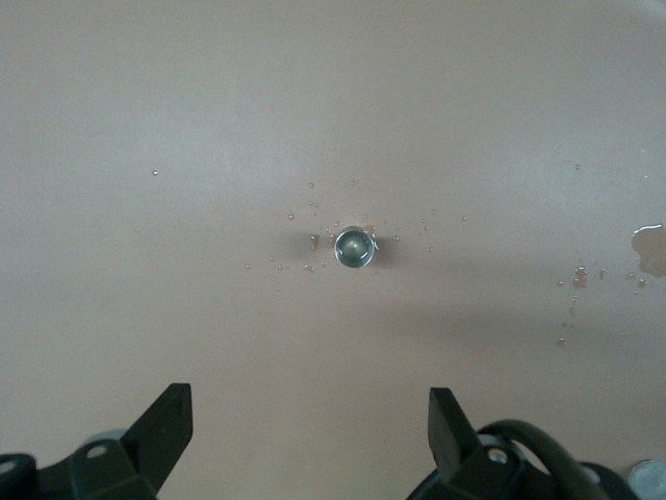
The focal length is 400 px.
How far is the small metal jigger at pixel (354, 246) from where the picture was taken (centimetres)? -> Close to 50.9 cm.
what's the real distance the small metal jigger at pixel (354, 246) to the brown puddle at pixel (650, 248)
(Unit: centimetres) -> ~46.1 cm
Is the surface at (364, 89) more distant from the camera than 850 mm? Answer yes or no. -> no
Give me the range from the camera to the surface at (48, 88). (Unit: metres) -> Estimated at 0.594 m.
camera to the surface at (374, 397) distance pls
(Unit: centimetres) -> Roughly 64.5 cm from the viewpoint.
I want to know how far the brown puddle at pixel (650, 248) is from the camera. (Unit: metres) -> Roughly 0.602 m.
